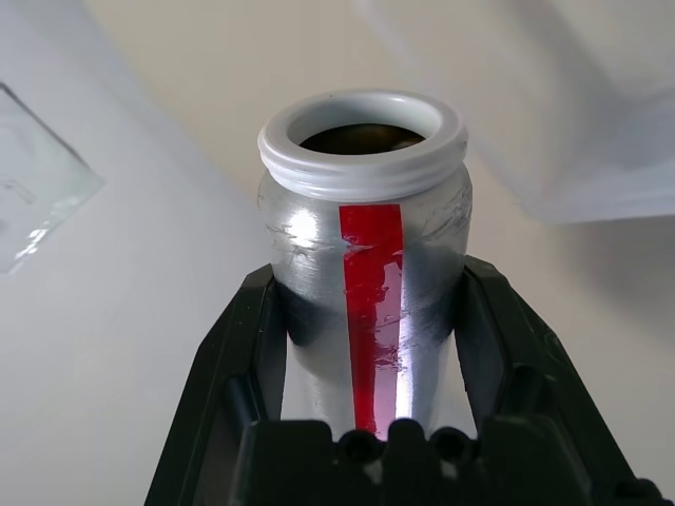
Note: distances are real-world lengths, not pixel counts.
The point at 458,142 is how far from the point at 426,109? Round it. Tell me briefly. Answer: 2 cm
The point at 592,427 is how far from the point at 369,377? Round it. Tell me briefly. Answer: 5 cm
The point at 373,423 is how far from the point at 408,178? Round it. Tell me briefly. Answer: 7 cm
